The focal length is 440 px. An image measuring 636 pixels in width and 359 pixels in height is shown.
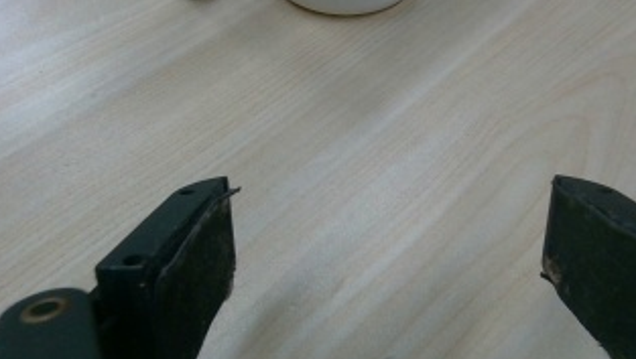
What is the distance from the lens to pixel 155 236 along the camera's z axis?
0.074 meters

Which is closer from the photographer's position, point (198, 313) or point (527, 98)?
point (198, 313)

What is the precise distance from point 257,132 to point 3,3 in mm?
134

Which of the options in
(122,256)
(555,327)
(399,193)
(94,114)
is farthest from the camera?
(94,114)

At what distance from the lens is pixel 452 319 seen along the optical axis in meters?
0.117

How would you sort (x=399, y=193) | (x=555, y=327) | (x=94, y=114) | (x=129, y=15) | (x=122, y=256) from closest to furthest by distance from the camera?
(x=122, y=256), (x=555, y=327), (x=399, y=193), (x=94, y=114), (x=129, y=15)

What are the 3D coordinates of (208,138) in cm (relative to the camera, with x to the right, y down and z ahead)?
(-3.7, -1.4, 15.3)

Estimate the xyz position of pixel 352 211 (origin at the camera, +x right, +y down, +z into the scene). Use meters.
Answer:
(0.011, 0.010, 0.136)

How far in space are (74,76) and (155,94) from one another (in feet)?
0.110

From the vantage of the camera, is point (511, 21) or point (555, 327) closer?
point (555, 327)

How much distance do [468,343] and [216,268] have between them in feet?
0.226

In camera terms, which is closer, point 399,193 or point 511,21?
point 399,193

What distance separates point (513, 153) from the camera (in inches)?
5.70

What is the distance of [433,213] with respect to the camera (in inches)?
5.29

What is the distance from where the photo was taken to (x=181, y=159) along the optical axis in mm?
149

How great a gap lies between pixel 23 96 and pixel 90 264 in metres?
0.077

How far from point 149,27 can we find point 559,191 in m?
0.167

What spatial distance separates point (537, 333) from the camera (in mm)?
114

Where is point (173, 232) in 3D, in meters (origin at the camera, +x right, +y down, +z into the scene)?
(-0.024, 0.009, 0.075)

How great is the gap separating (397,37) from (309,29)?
36 millimetres

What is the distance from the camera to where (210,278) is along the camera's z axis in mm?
87

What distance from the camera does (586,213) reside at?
3.05 inches

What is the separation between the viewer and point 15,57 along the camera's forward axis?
6.99 inches
